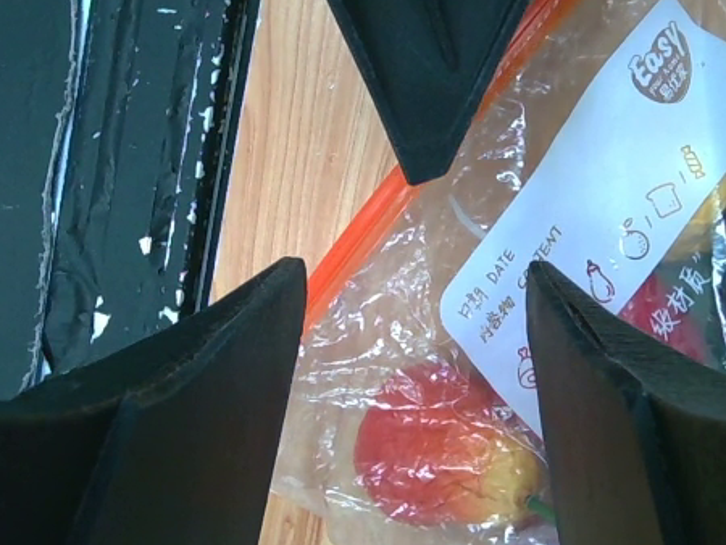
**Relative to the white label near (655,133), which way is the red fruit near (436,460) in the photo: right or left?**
Left

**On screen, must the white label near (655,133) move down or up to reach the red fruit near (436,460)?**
Down

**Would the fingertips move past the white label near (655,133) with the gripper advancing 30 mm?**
No

